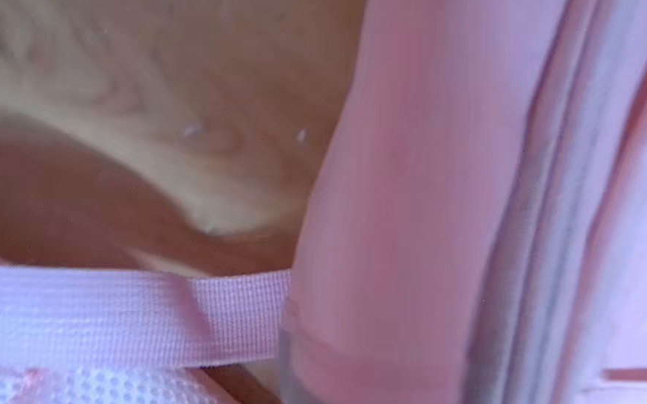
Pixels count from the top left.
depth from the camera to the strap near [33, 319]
Approximately 14.0 centimeters
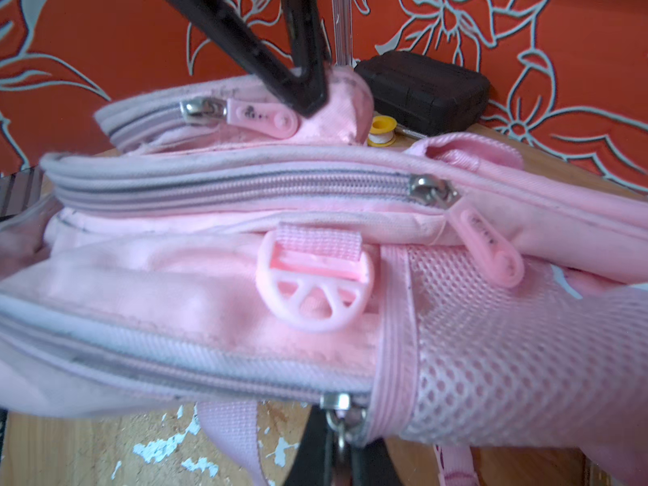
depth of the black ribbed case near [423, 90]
Approximately 44.0 centimeters
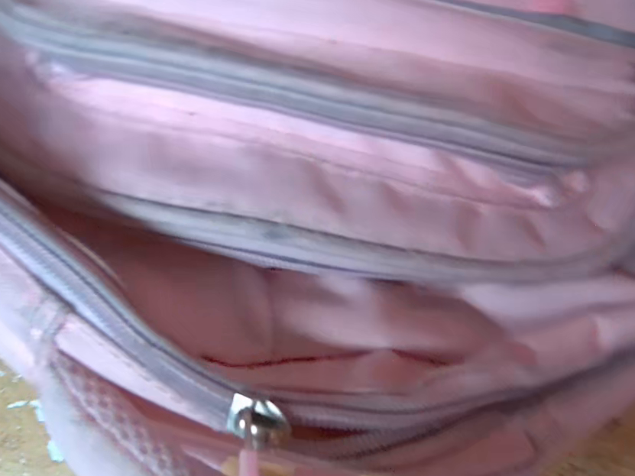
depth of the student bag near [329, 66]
Approximately 15.5 centimeters
